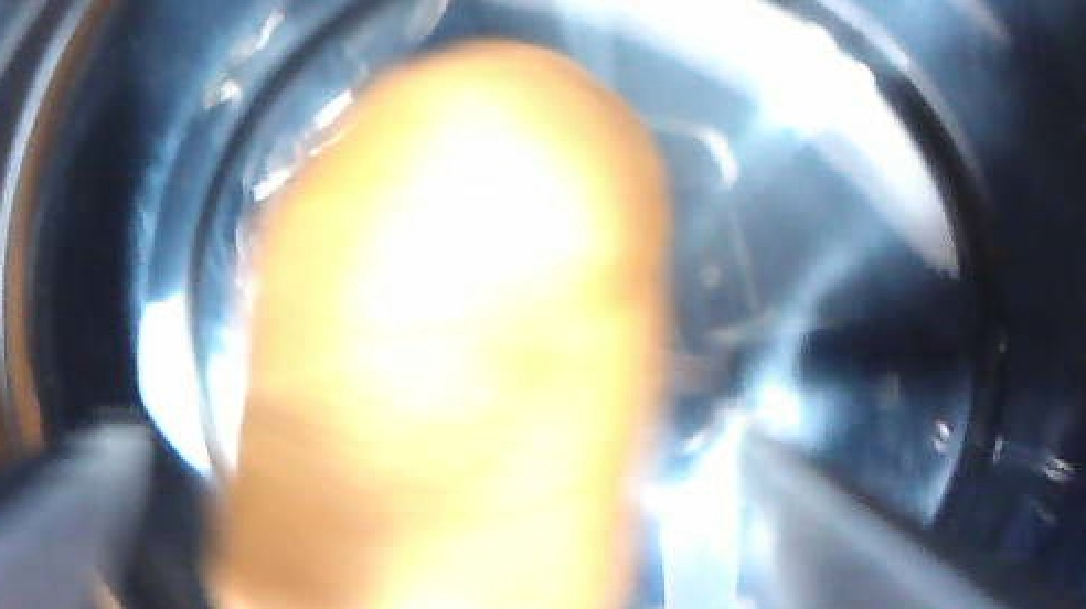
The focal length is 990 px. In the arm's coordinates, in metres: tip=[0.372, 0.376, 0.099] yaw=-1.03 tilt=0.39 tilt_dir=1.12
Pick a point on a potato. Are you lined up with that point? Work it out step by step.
Potato: pixel (442, 380)
Spot straight below the gripper: (444, 436)
Error right in the image ≈ 0.004 m
Error up in the image ≈ 0.012 m
Image right, in the arm's axes = (cos(yaw), sin(yaw)) = (cos(-1.03), sin(-1.03)) = (0.515, -0.857)
Image up, in the arm's axes = (-sin(yaw), cos(yaw)) = (0.857, 0.515)
Move = error right · image right + error up · image up = 0.004 · (0.515, -0.857) + 0.012 · (0.857, 0.515) = (0.012, 0.003) m
New position = tip + move = (0.372, 0.376) + (0.012, 0.003) = (0.384, 0.379) m
Distance to move = √(0.012² + 0.003²) = 0.012 m
Lined up (within 0.02 m)? 0.012 < 0.02, so yes
